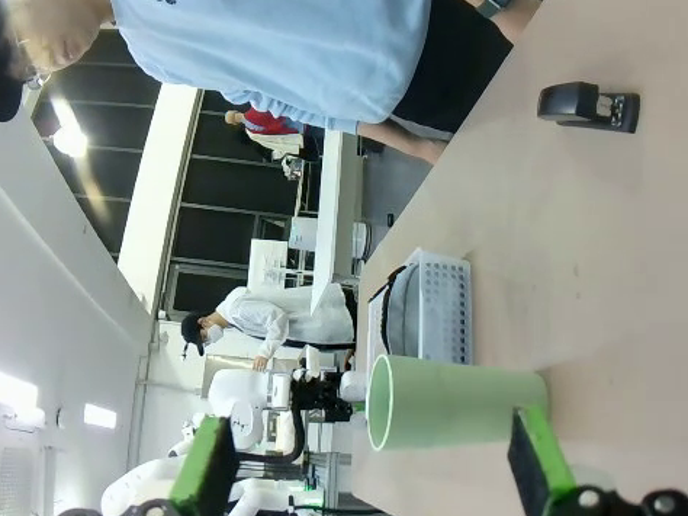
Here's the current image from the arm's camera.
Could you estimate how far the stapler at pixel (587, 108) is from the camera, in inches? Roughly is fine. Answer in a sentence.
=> The distance from the camera to the stapler at pixel (587, 108) is 14 in.
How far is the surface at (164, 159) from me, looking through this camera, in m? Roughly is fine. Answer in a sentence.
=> The camera sees the surface at (164, 159) at a depth of 5.58 m.
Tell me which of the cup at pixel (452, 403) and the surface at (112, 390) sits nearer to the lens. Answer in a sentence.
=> Of the two, the cup at pixel (452, 403) and the surface at (112, 390), the one nearest the camera is the cup at pixel (452, 403).
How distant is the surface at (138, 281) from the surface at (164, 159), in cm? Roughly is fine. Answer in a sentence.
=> The direct distance between the surface at (164, 159) and the surface at (138, 281) works out to 139 cm.
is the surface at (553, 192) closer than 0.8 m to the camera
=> Yes.
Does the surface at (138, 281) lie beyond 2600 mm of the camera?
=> Yes.
